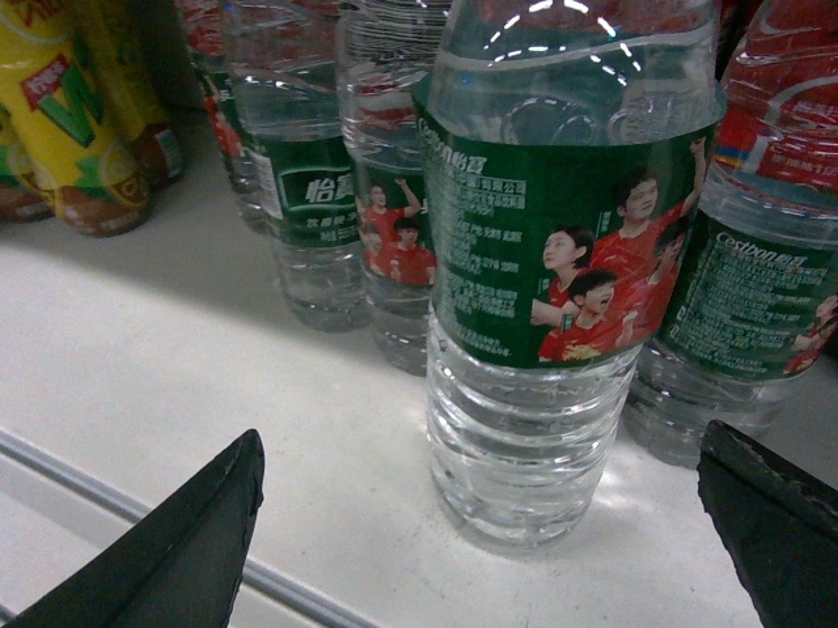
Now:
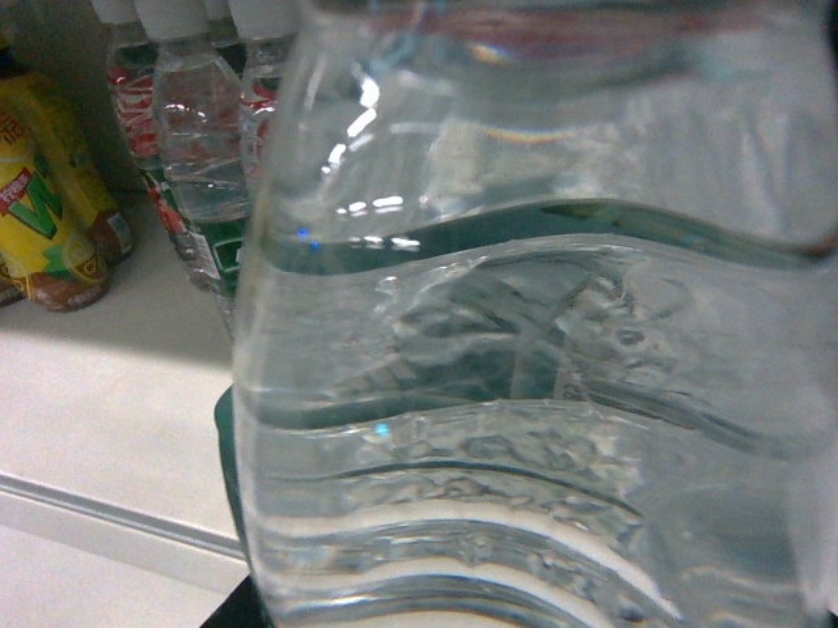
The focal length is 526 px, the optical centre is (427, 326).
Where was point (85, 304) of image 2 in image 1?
[121, 231]
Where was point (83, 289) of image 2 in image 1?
[119, 213]
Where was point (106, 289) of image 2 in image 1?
[146, 217]
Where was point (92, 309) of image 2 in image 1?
[128, 237]
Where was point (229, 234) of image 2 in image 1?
[301, 160]
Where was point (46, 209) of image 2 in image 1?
[83, 111]
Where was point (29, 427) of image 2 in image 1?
[39, 371]
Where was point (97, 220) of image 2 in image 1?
[144, 134]
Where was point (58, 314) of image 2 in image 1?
[89, 239]
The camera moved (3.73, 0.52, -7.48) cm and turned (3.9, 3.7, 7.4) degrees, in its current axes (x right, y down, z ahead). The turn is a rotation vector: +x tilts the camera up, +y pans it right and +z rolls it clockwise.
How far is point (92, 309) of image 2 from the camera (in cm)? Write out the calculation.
Match in image 1: (128, 237)
Lens distortion: small
With the camera's turn undone = (128, 237) rotated by (-3.9, -3.7, -7.4) degrees = (77, 313)
Disparity in x = 77 − 92 = -15 px
Pixels from centre = 77 − 427 = -350 px
Depth = (focal length × move right − pixels from centre × move ahead) / disparity = (526 × 3.73 − (-350) × (-7.48)) / (-15) = (1961.98 − 2618) / (-15) = -656.02 / (-15) = 43.7 cm
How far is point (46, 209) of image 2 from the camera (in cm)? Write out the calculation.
Match in image 1: (83, 111)
Lens distortion: small
With the camera's turn undone = (83, 111) rotated by (-3.9, -3.7, -7.4) degrees = (17, 191)
Disparity in x = 17 − 46 = -29 px
Pixels from centre = 17 − 427 = -410 px
Depth = (focal length × move right − pixels from centre × move ahead) / disparity = (526 × 3.73 − (-410) × (-7.48)) / (-29) = (1961.98 − 3066.8) / (-29) = -1104.82 / (-29) = 38.1 cm
